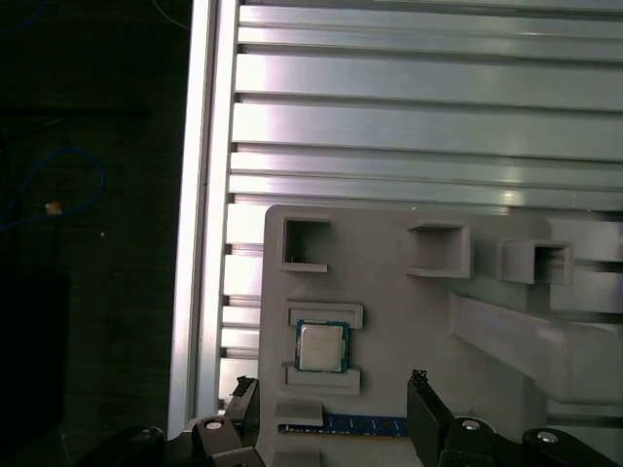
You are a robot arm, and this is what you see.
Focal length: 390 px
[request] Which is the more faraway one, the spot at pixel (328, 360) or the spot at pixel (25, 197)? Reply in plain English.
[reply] The spot at pixel (25, 197) is the more distant one.
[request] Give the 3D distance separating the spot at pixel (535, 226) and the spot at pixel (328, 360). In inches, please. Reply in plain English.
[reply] Around 7.4 inches.
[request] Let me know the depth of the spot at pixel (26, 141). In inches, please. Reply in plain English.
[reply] It's 46.0 inches away.
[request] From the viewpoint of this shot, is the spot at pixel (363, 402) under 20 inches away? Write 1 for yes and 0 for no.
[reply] 1
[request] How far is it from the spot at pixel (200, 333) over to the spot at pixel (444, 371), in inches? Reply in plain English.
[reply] Roughly 7.5 inches in a straight line.
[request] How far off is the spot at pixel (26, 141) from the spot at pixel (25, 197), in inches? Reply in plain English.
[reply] Roughly 6.7 inches in a straight line.
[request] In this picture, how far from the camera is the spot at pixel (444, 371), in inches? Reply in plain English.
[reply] Its depth is about 11.3 inches.
